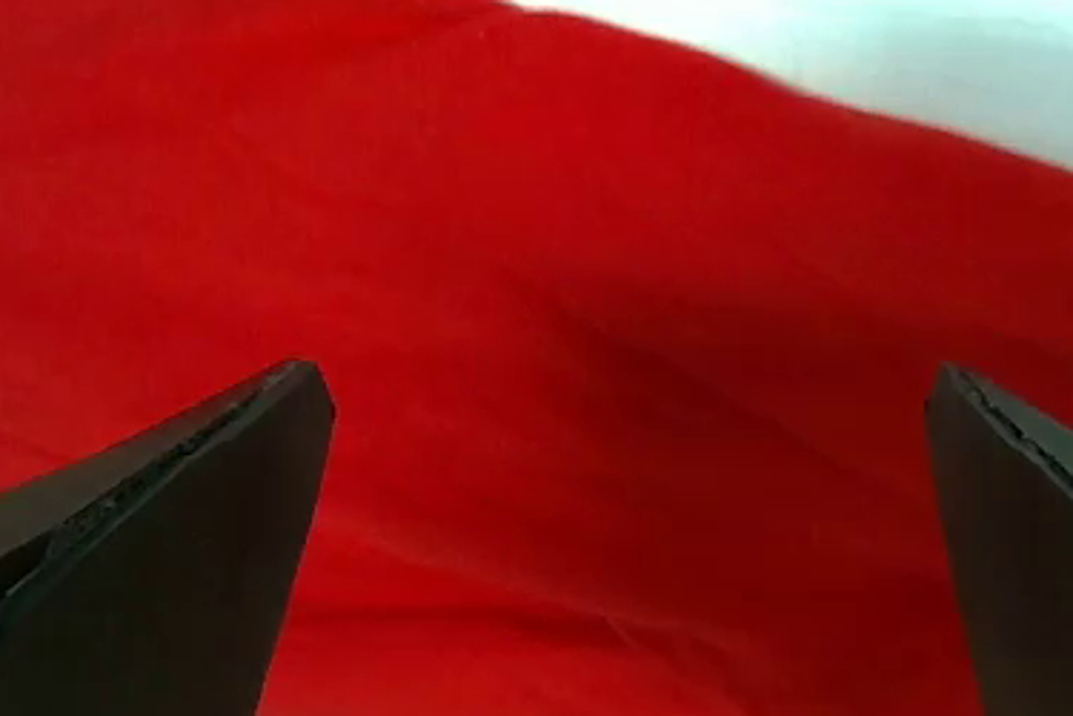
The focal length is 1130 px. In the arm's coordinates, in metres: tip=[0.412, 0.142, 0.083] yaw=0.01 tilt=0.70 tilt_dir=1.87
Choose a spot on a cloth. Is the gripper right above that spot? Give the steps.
Cloth: pixel (110, 144)
Where the gripper would land: (723, 274)
Offset right in the picture ≈ -0.131 m
Offset up in the picture ≈ 0.020 m
Picture right, in the arm's axes = (cos(yaw), sin(yaw)) = (cos(0.01), sin(0.01)) = (1.000, 0.010)
Picture up, in the arm's axes = (-sin(yaw), cos(yaw)) = (-0.010, 1.000)
Move = offset right × picture right + offset up × picture up = -0.131 × (1.000, 0.010) + 0.020 × (-0.010, 1.000) = (-0.131, 0.019) m
Target = tip + move = (0.412, 0.142) + (-0.131, 0.019) = (0.281, 0.161) m
Distance to move = √((-0.131)² + 0.019²) = 0.132 m
Lined up (within 0.02 m)? 0.132 ≥ 0.02, so no
